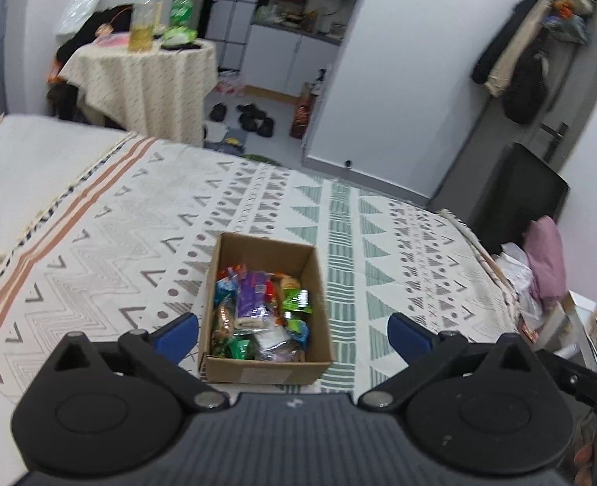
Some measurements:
> So is the point at (343, 78) further from the camera than 0.59 meters, would you say? Format: JSON
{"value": true}
> Let me know how far beyond the patterned bedspread at (124, 240) the round table at (143, 77) sits along the viewing direction. (Unit: m) Format: JSON
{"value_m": 0.228}
> Could you tell me how far apart the small open cardboard box at (269, 372) and the round table at (143, 77) really are? (Unit: m) Format: JSON
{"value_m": 0.900}
> Check: the small open cardboard box at (269, 372) nearer than 0.2 meters to camera? Format: JSON
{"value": false}
> Find the depth of the dark chair at (518, 197). (Unit: m) Format: JSON
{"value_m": 0.757}
